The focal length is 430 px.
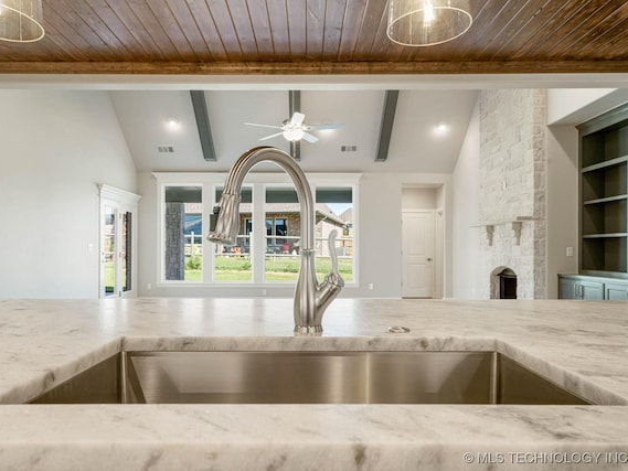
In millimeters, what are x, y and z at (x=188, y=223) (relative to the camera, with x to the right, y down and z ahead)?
(-2682, -258, 9085)

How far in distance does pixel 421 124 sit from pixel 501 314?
7.10 meters

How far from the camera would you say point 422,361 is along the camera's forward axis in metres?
1.02

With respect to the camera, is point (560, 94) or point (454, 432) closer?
point (454, 432)

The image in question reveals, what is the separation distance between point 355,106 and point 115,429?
759 cm

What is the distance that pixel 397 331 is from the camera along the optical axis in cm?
109

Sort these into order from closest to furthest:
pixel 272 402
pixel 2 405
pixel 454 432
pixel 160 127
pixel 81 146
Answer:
1. pixel 454 432
2. pixel 2 405
3. pixel 272 402
4. pixel 81 146
5. pixel 160 127

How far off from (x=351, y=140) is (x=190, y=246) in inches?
158

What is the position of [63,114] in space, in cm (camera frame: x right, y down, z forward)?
(-354, -171, 601)

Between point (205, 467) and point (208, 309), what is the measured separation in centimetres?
101

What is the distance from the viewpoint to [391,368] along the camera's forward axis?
1.02 metres

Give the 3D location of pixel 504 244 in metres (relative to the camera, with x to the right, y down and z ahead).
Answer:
(2.85, 0.13, 6.41)

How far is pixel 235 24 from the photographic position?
2.50 m

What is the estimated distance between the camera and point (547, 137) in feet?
18.2

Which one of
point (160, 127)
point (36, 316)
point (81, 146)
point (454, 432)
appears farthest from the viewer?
point (160, 127)

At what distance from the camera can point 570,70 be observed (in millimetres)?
2909

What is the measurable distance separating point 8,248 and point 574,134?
23.0ft

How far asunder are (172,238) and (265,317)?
27.1 ft

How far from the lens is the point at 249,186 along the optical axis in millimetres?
8949

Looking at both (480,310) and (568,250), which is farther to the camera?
(568,250)

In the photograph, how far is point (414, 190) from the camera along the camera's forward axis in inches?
403

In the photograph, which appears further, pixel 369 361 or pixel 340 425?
pixel 369 361

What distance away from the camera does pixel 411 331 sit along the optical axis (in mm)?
1093
